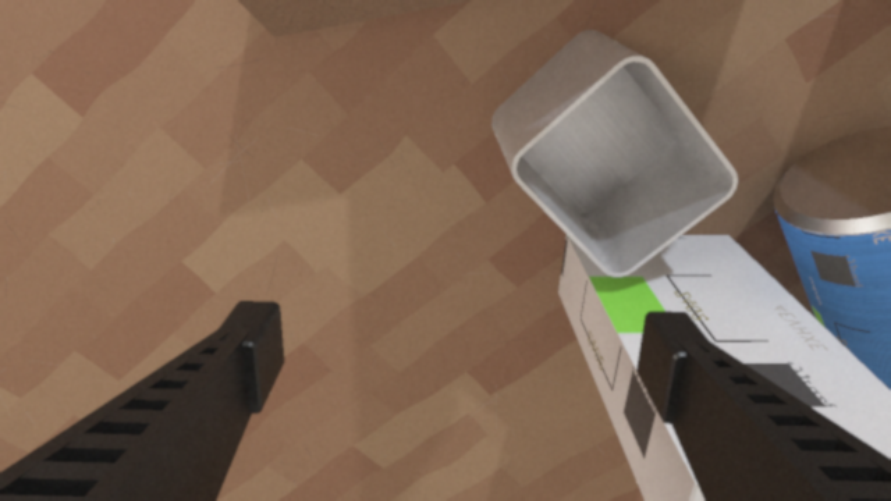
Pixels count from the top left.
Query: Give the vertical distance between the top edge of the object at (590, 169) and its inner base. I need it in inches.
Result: 2 inches.
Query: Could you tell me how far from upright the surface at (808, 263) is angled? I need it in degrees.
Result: 9 deg.
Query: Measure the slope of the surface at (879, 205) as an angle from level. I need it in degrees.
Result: 90 deg.
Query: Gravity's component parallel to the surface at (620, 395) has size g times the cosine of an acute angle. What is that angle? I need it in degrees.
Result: 0 deg.
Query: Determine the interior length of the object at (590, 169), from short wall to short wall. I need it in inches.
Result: 3 inches.
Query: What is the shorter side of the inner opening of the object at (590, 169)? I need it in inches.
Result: 2 inches.
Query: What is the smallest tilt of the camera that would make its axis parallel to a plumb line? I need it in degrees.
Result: 28 deg.
